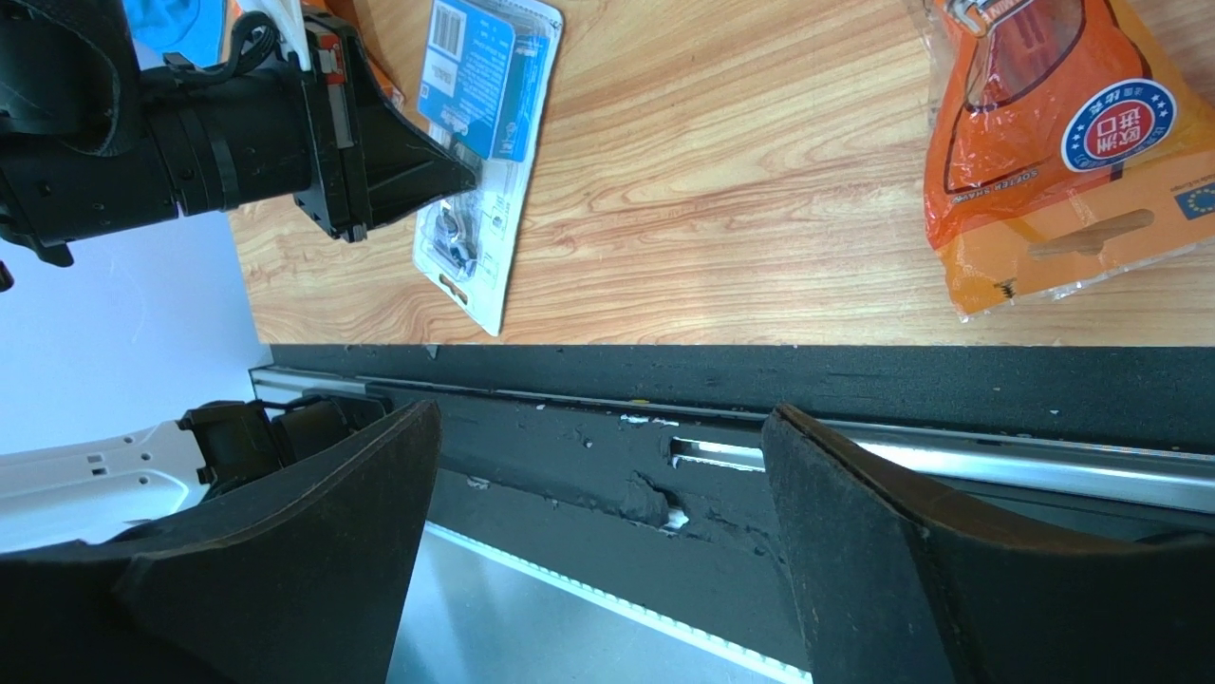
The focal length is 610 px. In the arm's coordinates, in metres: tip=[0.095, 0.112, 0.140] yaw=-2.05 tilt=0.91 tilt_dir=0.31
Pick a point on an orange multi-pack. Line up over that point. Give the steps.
Orange multi-pack: at (1069, 174)
Where the gripper would land: (829, 310)
Gap right in the image ~ 0.072 m
Gap up in the image ~ 0.054 m
Image right, in the arm's axes = (cos(yaw), sin(yaw)) = (cos(-2.05), sin(-2.05)) = (-0.461, -0.887)
Image up, in the arm's axes = (-sin(yaw), cos(yaw)) = (0.887, -0.461)
Move = gap right * image right + gap up * image up = 0.072 * (-0.461, -0.887) + 0.054 * (0.887, -0.461) = (0.015, -0.089) m
Goal = tip + move = (0.095, 0.112) + (0.015, -0.089) = (0.110, 0.023) m
Length of the move = sqrt(0.015**2 + (-0.089)**2) = 0.090 m
Already lined up (within 0.02 m)? 0.090 >= 0.02, so no
